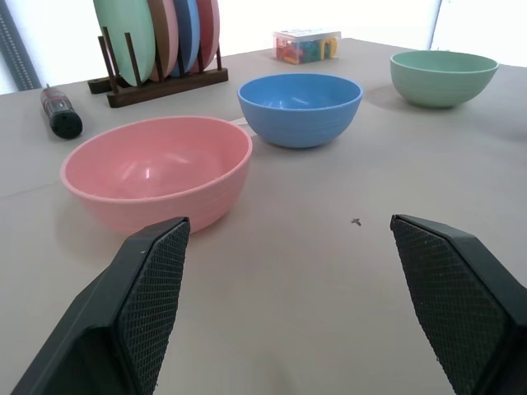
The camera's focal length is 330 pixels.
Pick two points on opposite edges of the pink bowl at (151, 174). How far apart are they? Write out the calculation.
True size ≈ 13.0 cm
Edges: (61, 176), (247, 173)
Size in pixels = √((247 - 61)² + (176 - 173)²) = 186 px
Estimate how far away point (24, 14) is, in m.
0.722
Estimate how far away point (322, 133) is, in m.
0.341
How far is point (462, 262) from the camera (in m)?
0.069
